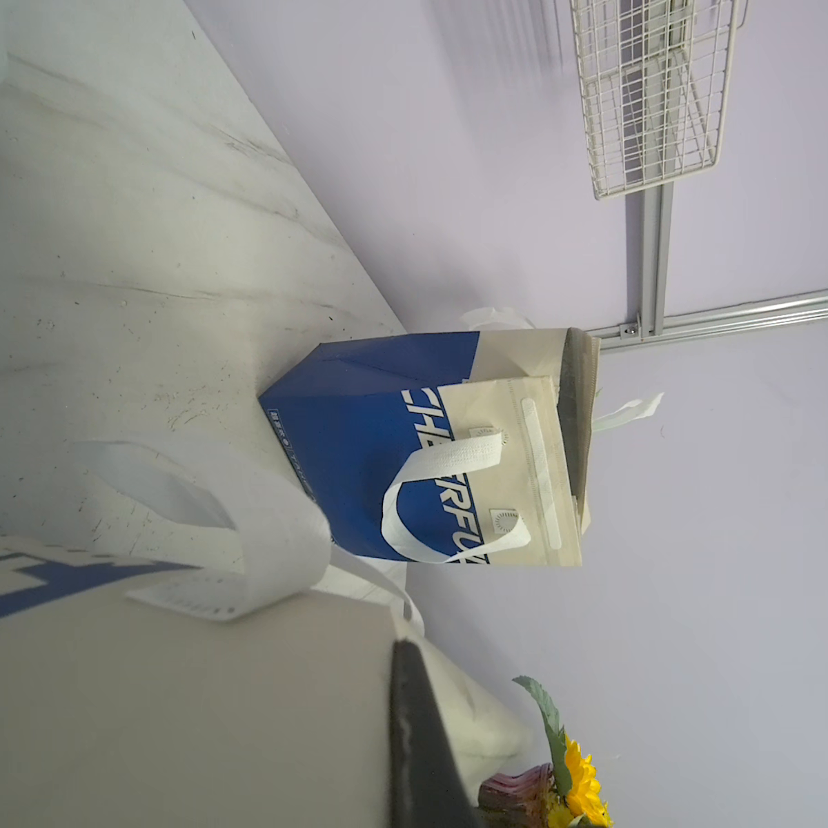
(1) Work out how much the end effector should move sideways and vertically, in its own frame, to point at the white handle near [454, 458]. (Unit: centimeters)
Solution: Move 4.7 centimeters to the right and 11.0 centimeters down.
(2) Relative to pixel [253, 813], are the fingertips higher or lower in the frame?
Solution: In the frame, the fingertips appear higher than pixel [253, 813].
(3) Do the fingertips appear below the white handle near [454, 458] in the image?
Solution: Yes.
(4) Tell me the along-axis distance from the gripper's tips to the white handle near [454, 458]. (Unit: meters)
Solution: Looks like 0.248 meters.
